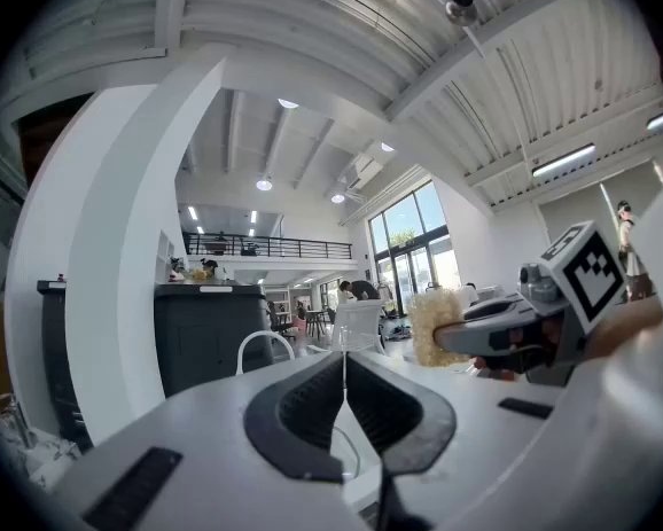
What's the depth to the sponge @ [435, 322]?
About 15.3 cm

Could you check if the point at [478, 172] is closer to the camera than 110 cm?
No

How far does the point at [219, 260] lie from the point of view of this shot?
About 538.0 cm

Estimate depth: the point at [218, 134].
About 394.3 cm

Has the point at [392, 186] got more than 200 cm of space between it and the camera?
Yes

